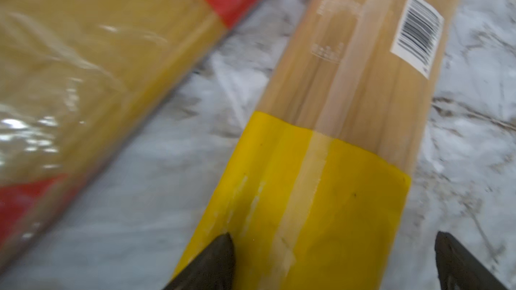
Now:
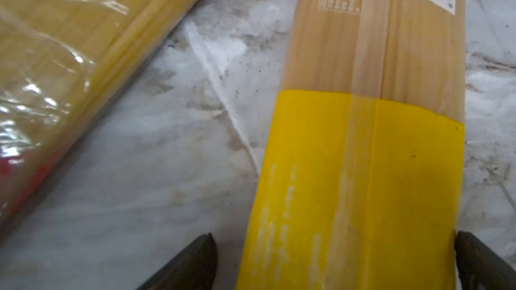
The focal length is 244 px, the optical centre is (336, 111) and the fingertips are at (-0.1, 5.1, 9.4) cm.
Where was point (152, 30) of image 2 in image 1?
[185, 60]
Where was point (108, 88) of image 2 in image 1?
[140, 113]
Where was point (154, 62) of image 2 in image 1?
[181, 88]
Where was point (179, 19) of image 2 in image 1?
[208, 50]
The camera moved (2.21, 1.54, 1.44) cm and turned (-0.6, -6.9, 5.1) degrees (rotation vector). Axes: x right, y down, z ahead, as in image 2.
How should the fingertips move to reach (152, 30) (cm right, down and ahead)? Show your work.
Same point in image 1: (185, 60)
Lens distortion: small
With the camera's turn undone = (185, 60) rotated by (0.6, 6.9, -5.1) degrees = (219, 72)
Shift in x = 219 − 152 = 67 px
Pixels from centre = 219 − 336 = -117 px
Depth = (focal length × move right − pixels from centre × move ahead) / shift = (244 × 2.21 − (-117) × 1.44) / 67 = (539.24 − (-168.48)) / 67 = 707.72 / 67 = 10.6 cm
Right of the camera ≈ -8.0 cm
Down from the camera ≈ -3.3 cm
From the fingertips = (right, down, depth) − fingertips = (-8.0, -3.3, 10.6) − (-0.1, 5.1, 9.4) = (-7.9, -8.4, 1.2) cm
Between the fingers? no
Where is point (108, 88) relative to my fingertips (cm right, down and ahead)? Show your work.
Same point in image 1: (140, 113)
Lens distortion: small
With the camera's turn undone = (140, 113) rotated by (0.6, 6.9, -5.1) degrees = (185, 125)
Shift in x = 185 − 108 = 77 px
Pixels from centre = 185 − 336 = -151 px
Depth = (focal length × move right − pixels from centre × move ahead) / shift = (244 × 2.21 − (-151) × 1.44) / 77 = (539.24 − (-217.44)) / 77 = 756.68 / 77 = 9.8 cm
Right of the camera = (x − centre x) × depth / focal length = (108 − 336) × 9.8 / 244 = -9.2 cm
Down from the camera = (y − centre y) × depth / focal length = (88 − 111) × 9.8 / 244 = -0.9 cm
From the fingertips = (right, down, depth) − fingertips = (-9.2, -0.9, 9.8) − (-0.1, 5.1, 9.4) = (-9.1, -6.0, 0.4) cm
Between the fingers? no
